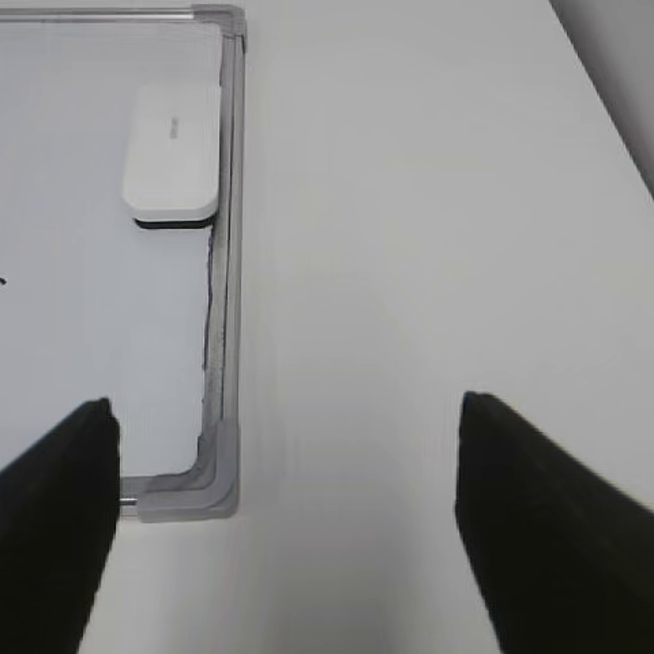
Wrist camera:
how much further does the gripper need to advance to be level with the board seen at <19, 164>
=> approximately 15.0 inches
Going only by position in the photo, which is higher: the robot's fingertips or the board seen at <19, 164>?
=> the board seen at <19, 164>
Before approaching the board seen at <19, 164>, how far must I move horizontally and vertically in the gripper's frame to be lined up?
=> left: 7.2 inches, down: 1.4 inches
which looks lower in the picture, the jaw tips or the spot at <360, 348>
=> the jaw tips
